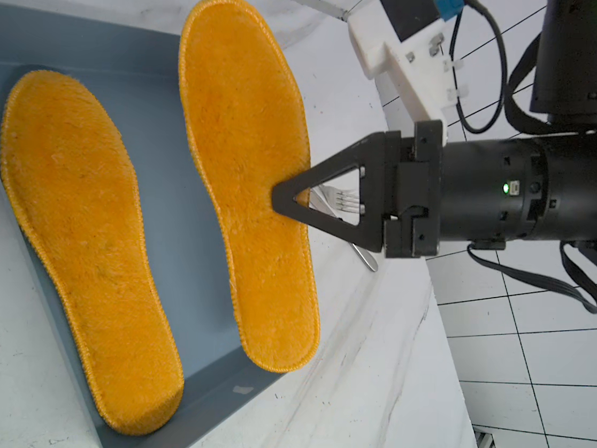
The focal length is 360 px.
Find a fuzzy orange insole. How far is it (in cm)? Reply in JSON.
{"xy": [67, 168], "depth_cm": 22.7}
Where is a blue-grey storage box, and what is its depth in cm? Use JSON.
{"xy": [6, 42], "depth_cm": 22.1}
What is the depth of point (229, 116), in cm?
20.7
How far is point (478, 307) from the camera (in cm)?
62.7
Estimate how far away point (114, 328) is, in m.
0.233
